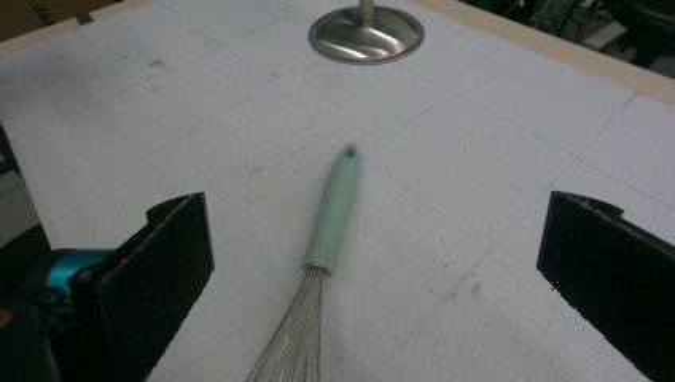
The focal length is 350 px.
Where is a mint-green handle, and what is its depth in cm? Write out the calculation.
Position in the image: (343, 179)
Edge pixels: (321, 203), (349, 211)
Size in the image = sqrt((349 - 321)^2 + (211 - 203)^2) = 29 px
Real size ≈ 2.1 cm
Distance = focal length * real size / size in the image = 350 * 2.1 / 29 = 25.3 cm
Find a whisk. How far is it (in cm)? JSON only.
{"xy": [287, 363], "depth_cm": 20.6}
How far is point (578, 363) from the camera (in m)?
0.200
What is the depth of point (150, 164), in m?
0.318
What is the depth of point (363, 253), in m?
0.251
